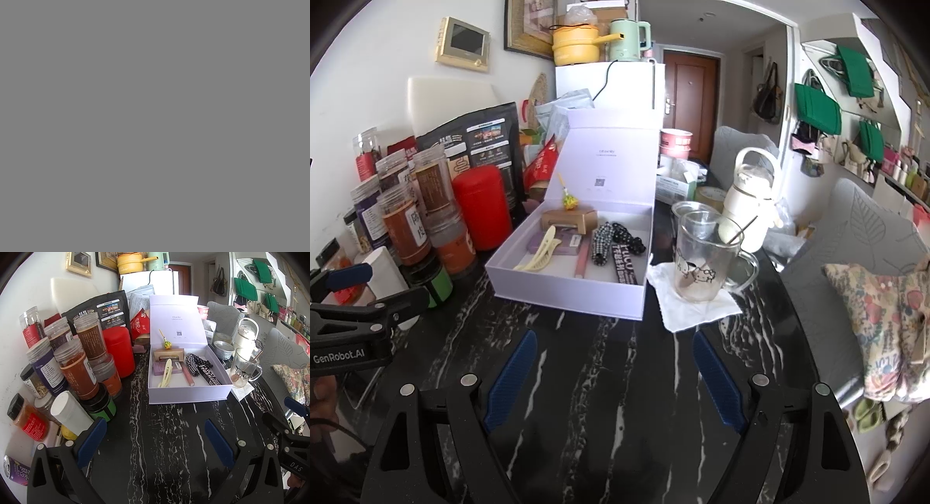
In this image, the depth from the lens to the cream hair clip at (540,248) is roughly 37.7 centimeters.
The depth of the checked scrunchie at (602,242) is 39.6 centimeters.
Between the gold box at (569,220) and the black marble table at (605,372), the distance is 26.8 centimeters.
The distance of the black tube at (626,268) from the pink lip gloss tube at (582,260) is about 7.4 centimeters.
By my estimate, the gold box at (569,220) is 41.2 centimeters from the camera.
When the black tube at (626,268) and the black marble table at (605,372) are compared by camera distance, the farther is the black tube.
